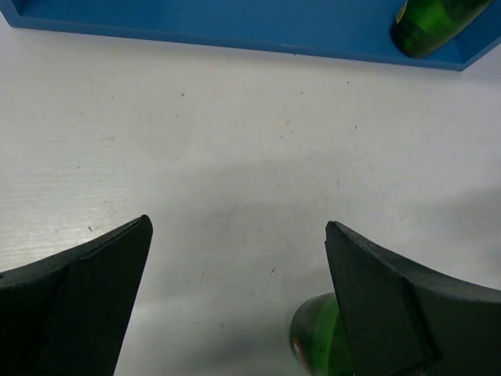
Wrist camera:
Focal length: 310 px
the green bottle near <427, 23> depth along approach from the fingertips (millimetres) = 267
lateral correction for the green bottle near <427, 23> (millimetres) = right: 194
